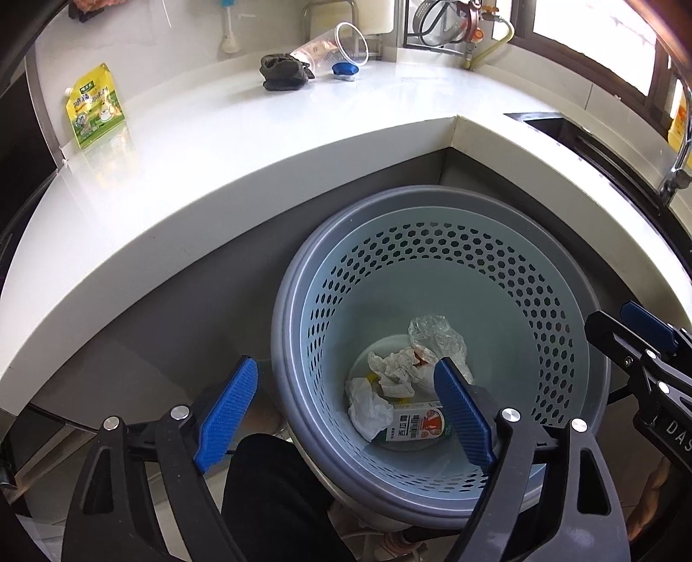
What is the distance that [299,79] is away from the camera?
0.22m

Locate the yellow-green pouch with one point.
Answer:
(93, 106)

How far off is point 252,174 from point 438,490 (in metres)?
0.23

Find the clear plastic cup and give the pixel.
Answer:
(335, 46)

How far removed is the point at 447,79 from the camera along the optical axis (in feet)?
1.10

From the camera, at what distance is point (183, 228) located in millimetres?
119

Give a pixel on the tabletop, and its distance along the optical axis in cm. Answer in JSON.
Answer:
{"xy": [242, 143], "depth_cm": 14.9}

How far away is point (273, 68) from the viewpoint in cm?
20.4

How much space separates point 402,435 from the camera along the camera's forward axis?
31.7 centimetres

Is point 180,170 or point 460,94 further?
point 460,94

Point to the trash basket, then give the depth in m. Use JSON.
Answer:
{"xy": [436, 346], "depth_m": 0.371}

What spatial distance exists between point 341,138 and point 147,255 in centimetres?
13.3

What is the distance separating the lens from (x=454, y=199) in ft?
0.74

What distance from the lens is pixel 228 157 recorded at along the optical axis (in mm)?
138

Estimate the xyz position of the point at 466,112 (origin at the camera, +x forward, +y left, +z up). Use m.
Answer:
(0.203, -0.121, 0.178)

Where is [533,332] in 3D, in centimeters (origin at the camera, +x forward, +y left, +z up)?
(23.7, -20.6, -4.7)

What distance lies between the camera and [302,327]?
17.6 cm

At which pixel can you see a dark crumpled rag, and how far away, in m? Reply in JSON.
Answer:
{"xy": [283, 71], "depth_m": 0.209}

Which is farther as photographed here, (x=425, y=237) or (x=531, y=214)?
(x=425, y=237)

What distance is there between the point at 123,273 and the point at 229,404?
0.316 ft

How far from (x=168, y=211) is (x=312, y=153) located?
8.8cm

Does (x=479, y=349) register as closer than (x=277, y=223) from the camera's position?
No
